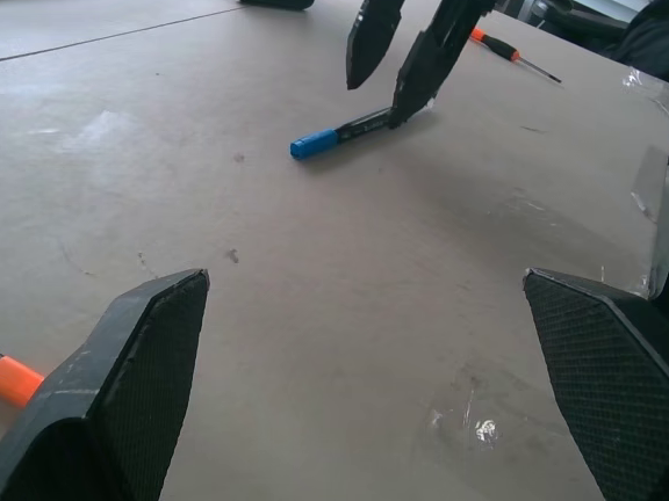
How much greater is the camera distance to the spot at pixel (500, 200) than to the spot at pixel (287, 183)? 37 millimetres
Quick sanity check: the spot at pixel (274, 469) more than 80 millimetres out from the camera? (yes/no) Yes
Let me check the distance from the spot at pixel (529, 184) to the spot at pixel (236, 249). 195 millimetres
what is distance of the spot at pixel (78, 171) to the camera 204 millimetres
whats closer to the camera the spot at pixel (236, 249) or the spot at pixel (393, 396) The spot at pixel (393, 396)
